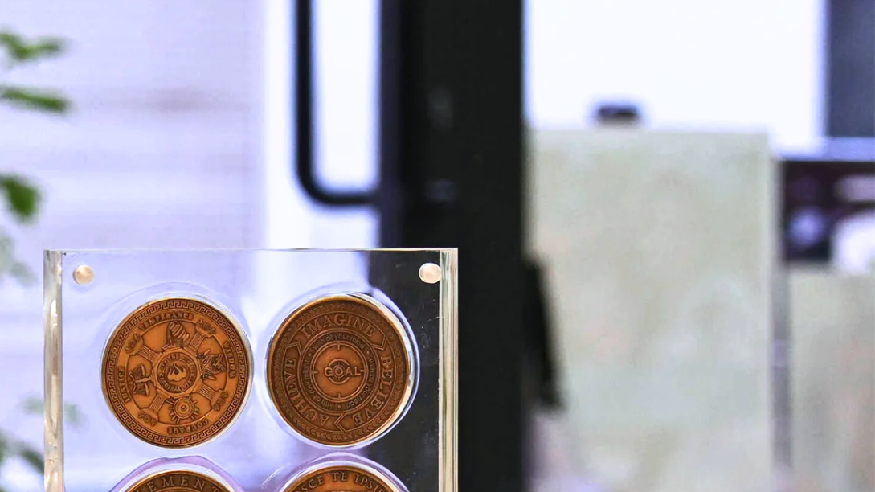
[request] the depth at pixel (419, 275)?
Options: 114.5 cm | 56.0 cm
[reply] 56.0 cm
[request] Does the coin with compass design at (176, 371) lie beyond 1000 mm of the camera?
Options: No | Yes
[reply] No
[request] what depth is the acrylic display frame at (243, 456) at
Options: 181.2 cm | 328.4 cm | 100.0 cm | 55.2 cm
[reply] 55.2 cm
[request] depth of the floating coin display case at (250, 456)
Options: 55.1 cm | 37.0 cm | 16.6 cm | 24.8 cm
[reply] 55.1 cm
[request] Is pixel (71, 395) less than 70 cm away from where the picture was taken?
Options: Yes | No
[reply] Yes
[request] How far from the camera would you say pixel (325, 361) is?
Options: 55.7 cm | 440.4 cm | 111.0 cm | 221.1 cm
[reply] 55.7 cm
